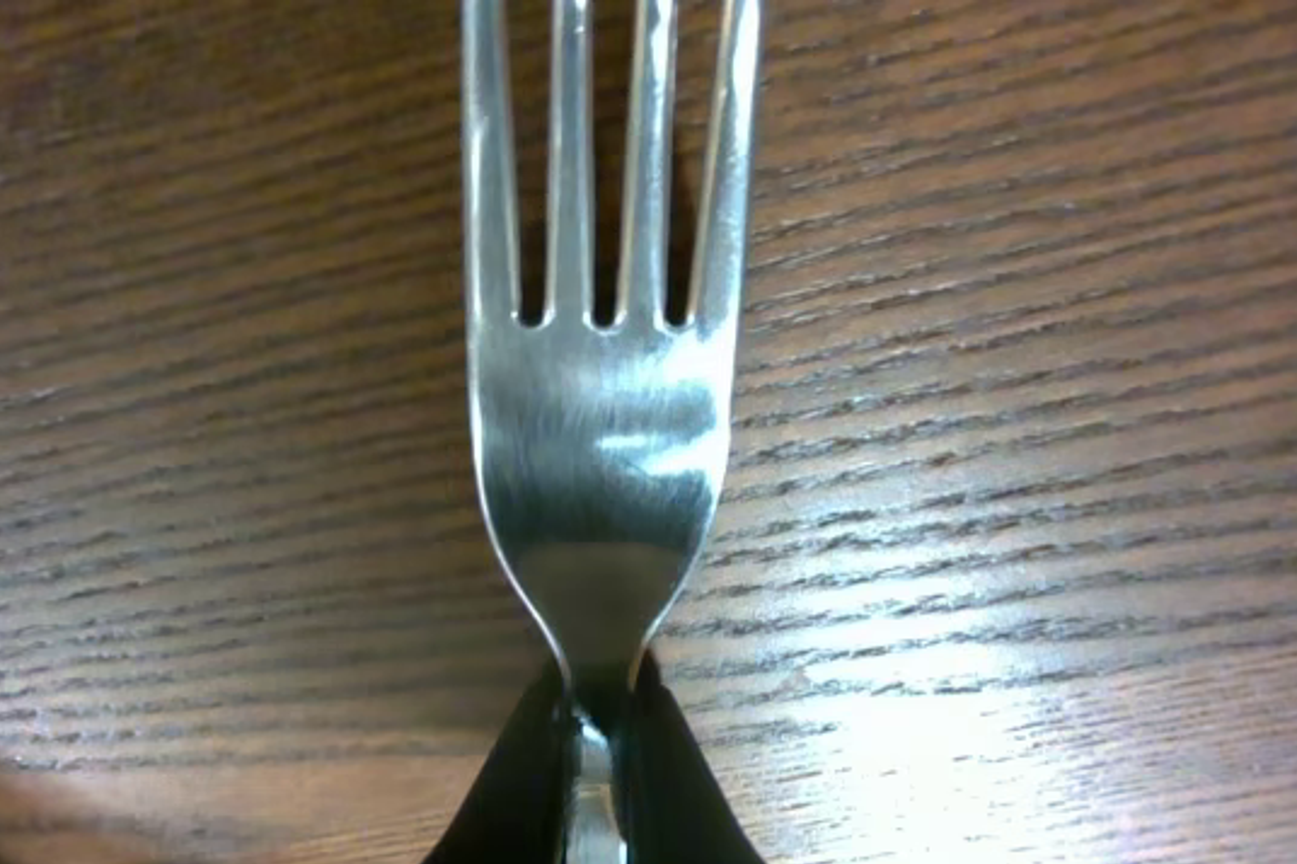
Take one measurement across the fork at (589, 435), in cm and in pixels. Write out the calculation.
Physical size: about 2.6 cm
Edge pixels: (473, 435), (729, 435)
Size in the image = 729 - 473 = 256 px
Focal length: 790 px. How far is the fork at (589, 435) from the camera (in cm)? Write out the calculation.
Distance from the camera = focal length * physical size / size in the image = 790 * 2.6 / 256 = 8.0 cm
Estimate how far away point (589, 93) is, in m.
0.070
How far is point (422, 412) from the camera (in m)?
0.082
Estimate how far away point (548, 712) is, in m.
0.083
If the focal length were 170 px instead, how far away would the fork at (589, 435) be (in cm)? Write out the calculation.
Distance from the camera = focal length * physical size / size in the image = 170 * 2.6 / 256 = 1.7 cm
